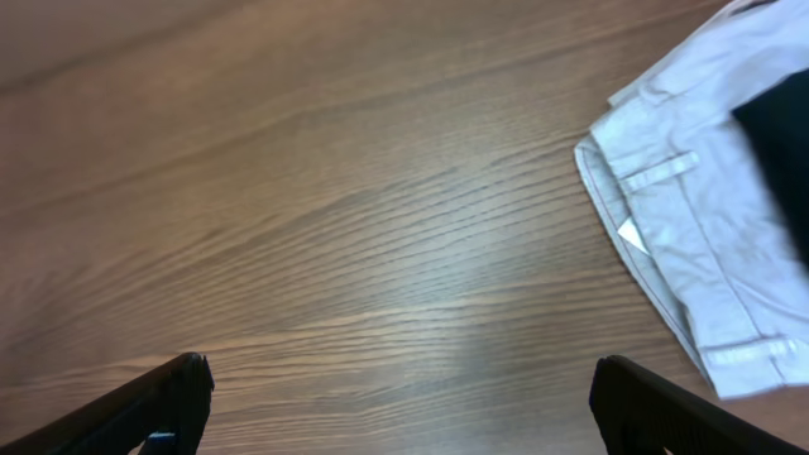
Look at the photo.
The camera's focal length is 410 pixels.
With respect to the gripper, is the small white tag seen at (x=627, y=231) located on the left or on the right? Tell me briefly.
My answer: right.

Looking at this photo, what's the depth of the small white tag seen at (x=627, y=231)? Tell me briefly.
Estimated at 0.337 metres.

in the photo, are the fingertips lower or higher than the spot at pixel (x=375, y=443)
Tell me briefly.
The fingertips are higher in the photo.

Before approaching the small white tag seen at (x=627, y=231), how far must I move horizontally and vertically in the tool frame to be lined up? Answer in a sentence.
It's 0.186 metres right and 0.074 metres down in the gripper's frame.

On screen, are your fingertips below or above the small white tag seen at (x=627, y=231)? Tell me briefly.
The fingertips appear below the small white tag seen at (x=627, y=231) in the shot.

